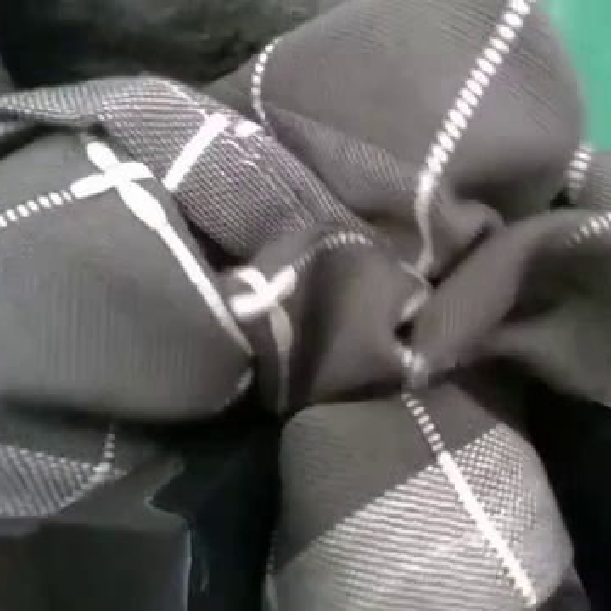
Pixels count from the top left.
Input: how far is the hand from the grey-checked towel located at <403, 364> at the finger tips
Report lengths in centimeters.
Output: 2.9
